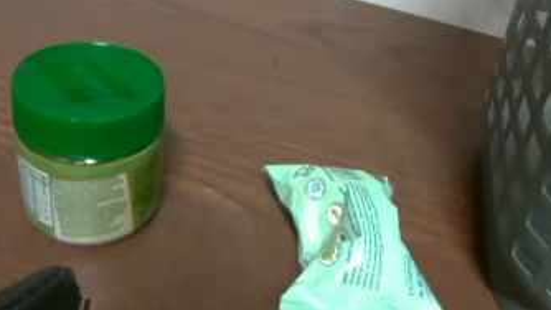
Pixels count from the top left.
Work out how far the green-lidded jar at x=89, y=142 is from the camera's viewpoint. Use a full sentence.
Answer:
In camera coordinates, the green-lidded jar at x=89, y=142 has a depth of 241 millimetres.
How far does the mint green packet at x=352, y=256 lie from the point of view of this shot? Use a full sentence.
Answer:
From the lens, the mint green packet at x=352, y=256 is about 248 millimetres away.
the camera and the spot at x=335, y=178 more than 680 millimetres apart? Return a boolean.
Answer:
false
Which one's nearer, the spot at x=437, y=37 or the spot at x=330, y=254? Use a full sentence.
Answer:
Comparing the spot at x=437, y=37 and the spot at x=330, y=254, the smaller distance from the camera belongs to the spot at x=330, y=254.
